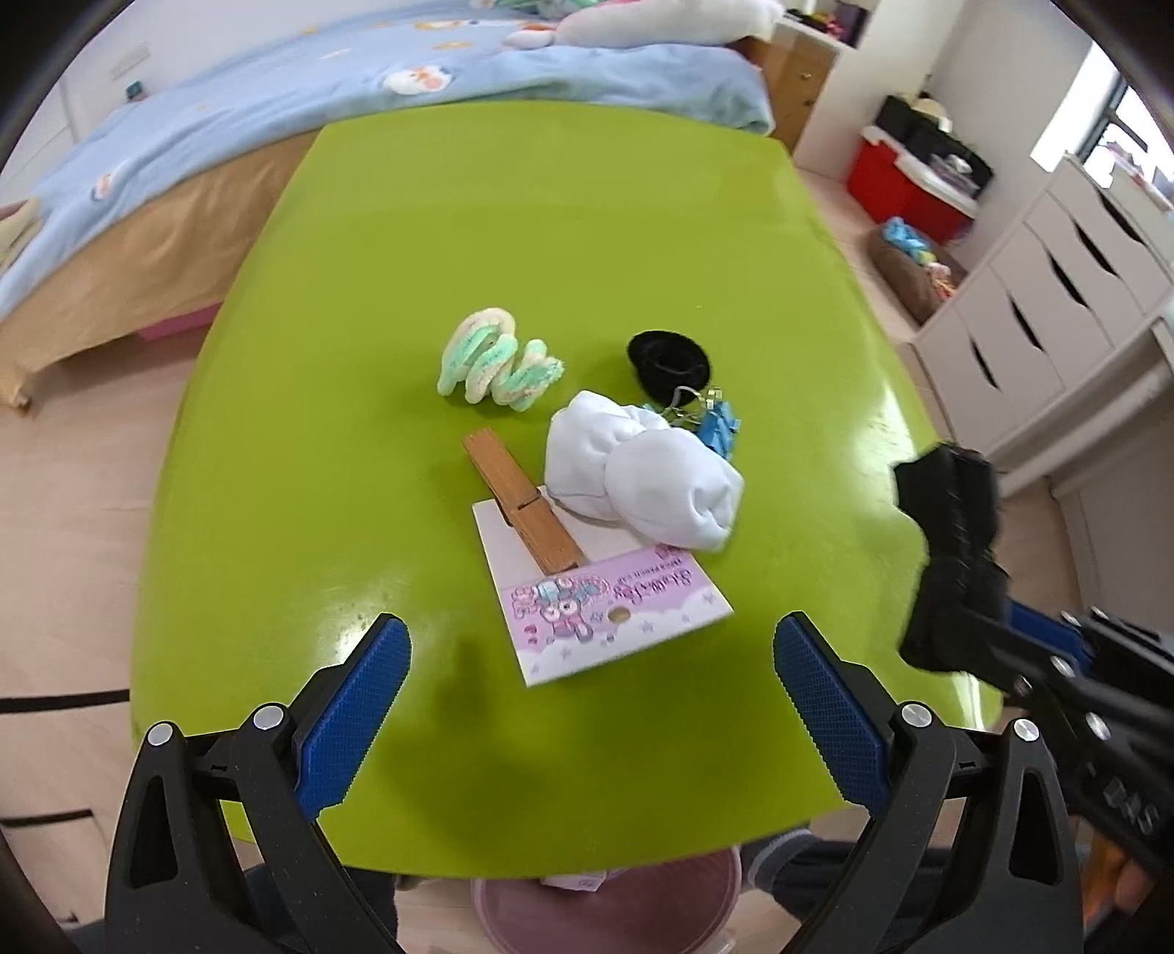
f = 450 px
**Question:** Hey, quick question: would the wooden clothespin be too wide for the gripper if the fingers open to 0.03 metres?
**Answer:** no

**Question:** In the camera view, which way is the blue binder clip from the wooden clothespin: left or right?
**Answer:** right

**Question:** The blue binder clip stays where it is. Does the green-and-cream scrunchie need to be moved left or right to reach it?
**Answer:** right

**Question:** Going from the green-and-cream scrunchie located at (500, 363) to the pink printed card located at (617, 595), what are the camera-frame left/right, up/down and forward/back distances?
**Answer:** right by 0.042 metres; down by 0.079 metres; back by 0.026 metres

